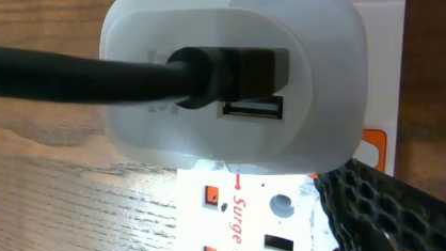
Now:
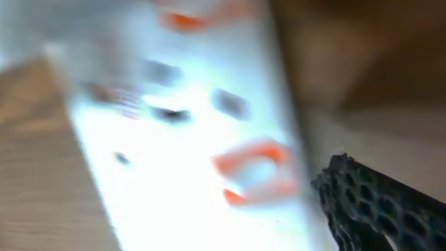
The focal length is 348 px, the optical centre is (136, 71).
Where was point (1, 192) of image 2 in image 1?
[43, 222]
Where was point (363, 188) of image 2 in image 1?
on the gripper
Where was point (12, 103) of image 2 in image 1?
[90, 150]
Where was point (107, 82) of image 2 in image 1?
[217, 190]
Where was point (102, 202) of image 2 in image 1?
out of view
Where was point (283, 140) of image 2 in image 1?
out of view
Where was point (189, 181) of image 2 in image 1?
out of view
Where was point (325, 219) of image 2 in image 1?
on the gripper
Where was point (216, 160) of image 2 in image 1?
out of view
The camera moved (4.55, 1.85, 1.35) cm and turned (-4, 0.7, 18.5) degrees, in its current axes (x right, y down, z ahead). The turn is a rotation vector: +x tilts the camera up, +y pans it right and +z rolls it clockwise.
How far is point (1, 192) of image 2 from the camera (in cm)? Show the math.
In image 1: (43, 222)
Lens distortion: small
Corrected for the turn = (43, 222) rotated by (4, -0.7, -18.5) degrees = (89, 216)
Disparity in x = 89 - 1 = 88 px
Pixels from centre = 89 - 136 = -47 px
Depth = (focal length * move right - pixels from centre * move ahead) / disparity = (348 * 4.55 - (-47) * 1.35) / 88 = (1583.4 - (-63.45)) / 88 = 1646.85 / 88 = 18.7 cm
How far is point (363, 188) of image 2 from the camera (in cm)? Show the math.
In image 1: it moves with the camera, so can't triangulate
Depth by eye: about 7.6 cm
